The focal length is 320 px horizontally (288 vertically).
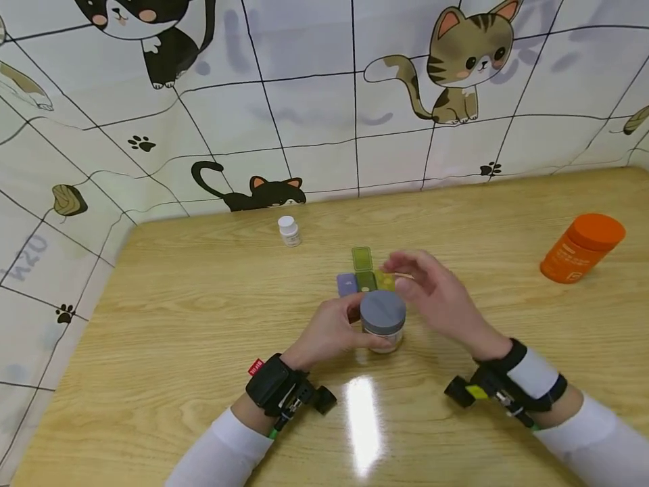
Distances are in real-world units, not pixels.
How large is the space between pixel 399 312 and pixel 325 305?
0.286 ft

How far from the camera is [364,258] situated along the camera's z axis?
0.503 metres

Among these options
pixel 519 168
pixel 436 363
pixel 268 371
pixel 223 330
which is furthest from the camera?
pixel 519 168

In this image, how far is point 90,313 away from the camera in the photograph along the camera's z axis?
526 mm

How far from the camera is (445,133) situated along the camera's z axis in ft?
1.689

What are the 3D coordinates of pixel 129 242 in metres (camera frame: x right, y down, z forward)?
(-0.391, -0.001, 0.632)

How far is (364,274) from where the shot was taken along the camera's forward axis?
0.501 meters

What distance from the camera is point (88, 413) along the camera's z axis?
0.431 meters

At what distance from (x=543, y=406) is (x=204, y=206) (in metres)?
0.626

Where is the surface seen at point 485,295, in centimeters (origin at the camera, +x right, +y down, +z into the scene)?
(23.2, 8.3, 47.0)

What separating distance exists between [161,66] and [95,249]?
373 mm

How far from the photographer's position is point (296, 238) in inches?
22.24

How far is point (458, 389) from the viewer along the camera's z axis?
341 millimetres

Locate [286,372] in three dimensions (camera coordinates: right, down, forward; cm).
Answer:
(-4.1, 15.2, 33.8)

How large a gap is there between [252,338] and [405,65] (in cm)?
45.9

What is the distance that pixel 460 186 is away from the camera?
24.35 inches

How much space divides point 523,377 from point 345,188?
43.2 cm

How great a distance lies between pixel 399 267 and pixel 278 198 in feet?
1.084

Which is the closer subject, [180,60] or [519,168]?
[180,60]

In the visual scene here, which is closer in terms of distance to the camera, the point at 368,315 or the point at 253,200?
the point at 368,315

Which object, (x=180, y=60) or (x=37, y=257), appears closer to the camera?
(x=180, y=60)

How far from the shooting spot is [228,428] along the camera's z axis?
1.091 feet

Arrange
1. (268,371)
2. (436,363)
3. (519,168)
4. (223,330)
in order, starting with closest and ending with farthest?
1. (268,371)
2. (436,363)
3. (223,330)
4. (519,168)
